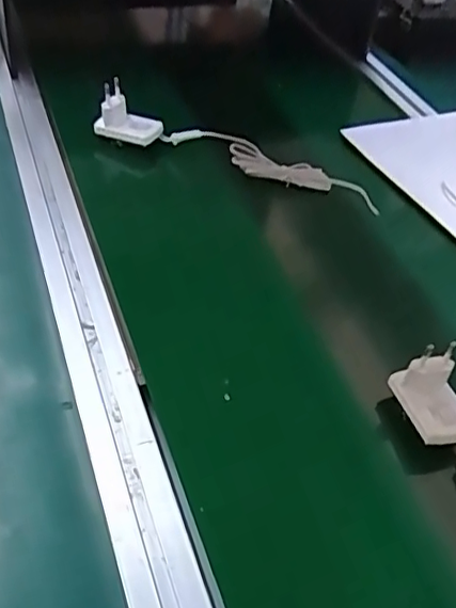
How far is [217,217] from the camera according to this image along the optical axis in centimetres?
68.9

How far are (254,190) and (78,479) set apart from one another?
0.385 meters

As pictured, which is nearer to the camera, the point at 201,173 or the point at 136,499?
the point at 136,499

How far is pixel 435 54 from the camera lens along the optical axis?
91.2 centimetres

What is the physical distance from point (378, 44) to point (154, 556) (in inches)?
29.92

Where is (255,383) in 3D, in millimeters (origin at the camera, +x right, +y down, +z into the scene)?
(34, 97, 751)

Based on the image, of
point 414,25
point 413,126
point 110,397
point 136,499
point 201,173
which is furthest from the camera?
point 414,25

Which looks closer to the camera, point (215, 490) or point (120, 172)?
point (120, 172)

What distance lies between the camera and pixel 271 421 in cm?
77.2

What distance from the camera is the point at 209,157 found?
63.2 centimetres

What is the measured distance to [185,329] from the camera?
31.12 inches

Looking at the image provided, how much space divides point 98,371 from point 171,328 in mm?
378

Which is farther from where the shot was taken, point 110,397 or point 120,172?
point 120,172

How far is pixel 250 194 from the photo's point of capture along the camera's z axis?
0.651 meters

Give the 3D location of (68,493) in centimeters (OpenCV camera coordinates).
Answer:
(-9.0, 10.7, 34.3)

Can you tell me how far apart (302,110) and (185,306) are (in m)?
0.341

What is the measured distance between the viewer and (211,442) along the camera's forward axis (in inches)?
30.87

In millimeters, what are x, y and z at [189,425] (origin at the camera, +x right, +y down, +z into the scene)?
(-51, 161, 812)

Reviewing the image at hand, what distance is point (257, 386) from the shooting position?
75.2cm

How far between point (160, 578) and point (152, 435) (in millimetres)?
86

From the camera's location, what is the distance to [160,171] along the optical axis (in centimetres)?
66.6

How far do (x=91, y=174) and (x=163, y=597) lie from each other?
53.5cm

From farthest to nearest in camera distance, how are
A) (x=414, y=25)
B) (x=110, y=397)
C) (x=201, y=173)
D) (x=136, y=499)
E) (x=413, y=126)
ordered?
(x=414, y=25) → (x=413, y=126) → (x=201, y=173) → (x=110, y=397) → (x=136, y=499)
